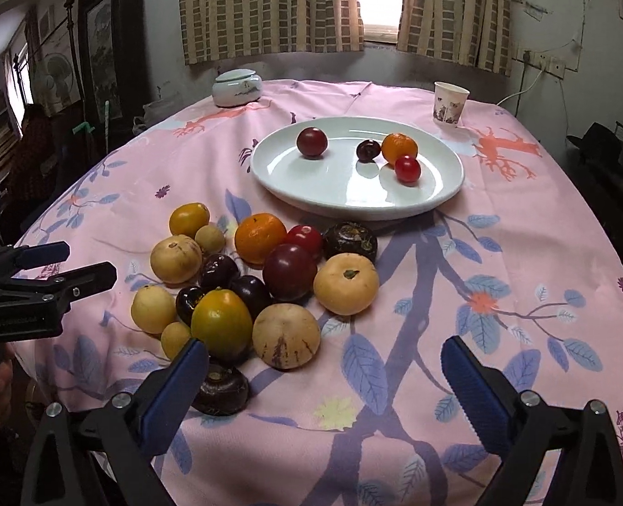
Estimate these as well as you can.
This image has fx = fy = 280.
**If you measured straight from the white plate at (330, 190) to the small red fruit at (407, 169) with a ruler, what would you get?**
About 0.090 metres, straight-line.

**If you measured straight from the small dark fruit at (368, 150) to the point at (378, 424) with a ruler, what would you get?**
About 0.305 metres, straight-line.

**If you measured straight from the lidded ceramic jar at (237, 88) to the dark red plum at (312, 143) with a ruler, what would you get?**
About 0.422 metres, straight-line.

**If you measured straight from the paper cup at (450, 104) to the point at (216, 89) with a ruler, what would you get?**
About 0.563 metres, straight-line.

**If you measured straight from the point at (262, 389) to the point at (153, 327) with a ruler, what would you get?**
About 0.090 metres, straight-line.

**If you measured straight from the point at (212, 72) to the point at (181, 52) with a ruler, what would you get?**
About 0.272 metres, straight-line.

